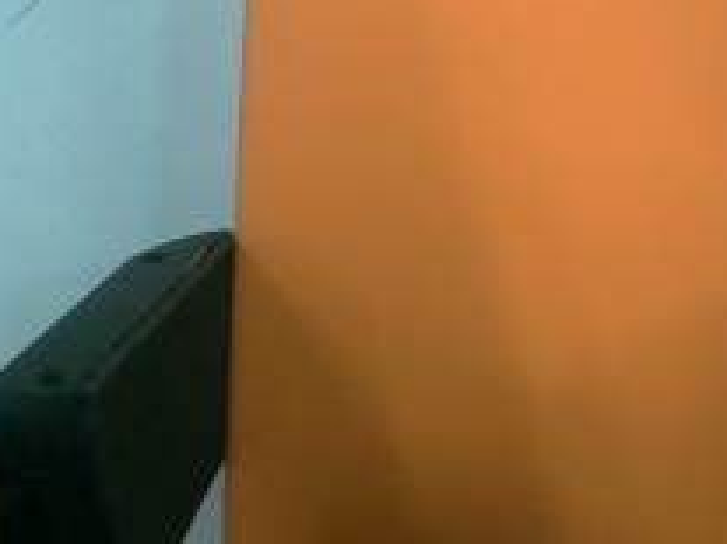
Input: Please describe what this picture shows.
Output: A dark gripper finger extends from the lower left to the edge of a plain orange surface, with a pale bluish-grey background behind it.
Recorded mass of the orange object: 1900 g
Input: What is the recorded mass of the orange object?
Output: 1900 g
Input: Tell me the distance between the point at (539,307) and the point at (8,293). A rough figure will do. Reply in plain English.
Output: Somewhere around 0.07 meters.
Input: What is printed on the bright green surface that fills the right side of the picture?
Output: The surface on the right is orange rather than green, and nothing is visibly printed on it.
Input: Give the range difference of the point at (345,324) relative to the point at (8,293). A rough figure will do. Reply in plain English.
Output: Close to -0.03 meters.
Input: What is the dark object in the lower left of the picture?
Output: It appears to be a finger of the gripper.
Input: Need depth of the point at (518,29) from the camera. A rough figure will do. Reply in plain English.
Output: Roughly 0.09 meters from the viewpoint.
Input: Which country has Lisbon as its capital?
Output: Portugal
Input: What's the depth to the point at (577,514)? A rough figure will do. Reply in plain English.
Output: Roughly 0.08 meters from the viewpoint.
